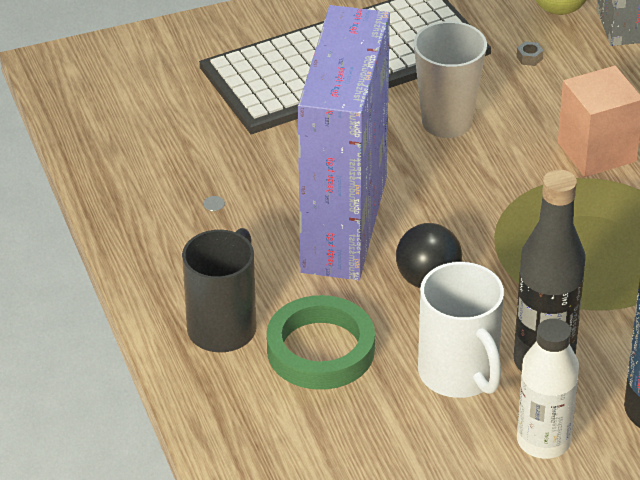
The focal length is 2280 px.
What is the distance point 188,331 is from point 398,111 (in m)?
0.407

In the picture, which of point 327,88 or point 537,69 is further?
point 537,69

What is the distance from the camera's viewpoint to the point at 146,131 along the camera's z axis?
2.479m

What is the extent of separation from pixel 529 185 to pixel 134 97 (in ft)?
1.480

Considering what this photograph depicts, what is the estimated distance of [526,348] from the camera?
2.186 metres

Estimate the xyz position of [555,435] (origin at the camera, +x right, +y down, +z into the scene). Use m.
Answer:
(0.218, 0.181, 2.110)

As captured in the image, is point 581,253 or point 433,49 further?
point 433,49

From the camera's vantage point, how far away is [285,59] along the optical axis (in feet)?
8.354

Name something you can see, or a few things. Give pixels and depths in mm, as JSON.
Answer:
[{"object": "mug", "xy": [460, 330], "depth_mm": 2126}]

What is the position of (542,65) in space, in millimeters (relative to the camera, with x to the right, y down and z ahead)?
(249, -196, 2558)

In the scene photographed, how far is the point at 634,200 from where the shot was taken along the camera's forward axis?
2370 millimetres

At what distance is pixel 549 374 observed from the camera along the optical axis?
6.756 feet

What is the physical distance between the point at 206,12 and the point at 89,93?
19.2cm

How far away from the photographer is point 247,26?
2.613 metres

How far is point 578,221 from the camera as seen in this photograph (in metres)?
2.363

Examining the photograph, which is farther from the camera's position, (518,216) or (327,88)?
(518,216)

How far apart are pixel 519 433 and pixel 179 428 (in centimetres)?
32.1

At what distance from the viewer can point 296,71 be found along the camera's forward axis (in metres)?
2.527
